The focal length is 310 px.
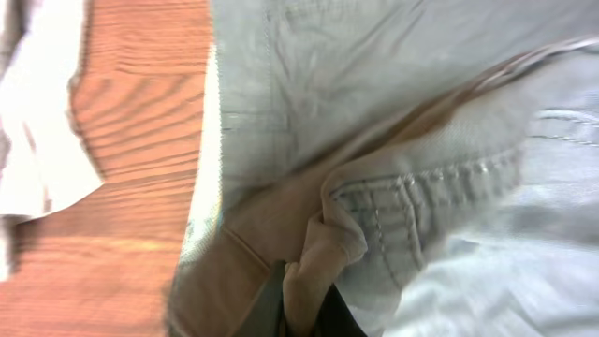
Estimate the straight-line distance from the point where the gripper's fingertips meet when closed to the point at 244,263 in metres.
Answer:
0.140

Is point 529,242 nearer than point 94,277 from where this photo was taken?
Yes

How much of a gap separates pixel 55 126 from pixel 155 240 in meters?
0.114

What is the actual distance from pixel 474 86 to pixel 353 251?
0.142 m

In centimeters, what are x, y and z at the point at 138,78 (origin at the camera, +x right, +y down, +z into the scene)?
(-12.0, -6.8, 22.3)

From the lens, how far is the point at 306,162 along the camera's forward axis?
0.220 meters

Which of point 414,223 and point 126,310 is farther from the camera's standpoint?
point 126,310

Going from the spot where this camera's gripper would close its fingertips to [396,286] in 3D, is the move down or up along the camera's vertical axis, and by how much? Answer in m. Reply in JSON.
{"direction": "down", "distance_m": 0.051}

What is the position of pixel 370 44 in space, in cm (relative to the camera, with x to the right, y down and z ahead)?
(4.8, -8.7, 21.1)

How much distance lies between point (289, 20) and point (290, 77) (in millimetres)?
39

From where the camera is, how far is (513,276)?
0.220 metres

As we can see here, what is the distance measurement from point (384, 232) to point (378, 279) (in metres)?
0.034

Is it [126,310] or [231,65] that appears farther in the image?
[126,310]

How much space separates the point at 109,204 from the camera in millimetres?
234

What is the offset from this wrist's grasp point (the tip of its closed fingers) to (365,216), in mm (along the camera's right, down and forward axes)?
(46, -1, 119)

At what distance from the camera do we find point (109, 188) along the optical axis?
9.16 inches

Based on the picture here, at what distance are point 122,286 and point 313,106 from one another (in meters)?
0.206

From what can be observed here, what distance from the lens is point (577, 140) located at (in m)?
0.206

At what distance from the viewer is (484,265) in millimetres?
219

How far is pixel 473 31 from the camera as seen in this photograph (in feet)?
0.677

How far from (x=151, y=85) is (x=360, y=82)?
0.502 feet

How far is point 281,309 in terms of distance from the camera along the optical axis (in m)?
0.064

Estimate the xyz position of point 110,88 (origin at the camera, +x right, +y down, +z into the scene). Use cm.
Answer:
(-14.2, -6.1, 22.5)

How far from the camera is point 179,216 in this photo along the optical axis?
0.232 m

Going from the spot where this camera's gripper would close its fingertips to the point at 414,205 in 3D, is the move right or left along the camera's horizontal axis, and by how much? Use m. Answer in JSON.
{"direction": "right", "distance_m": 0.080}
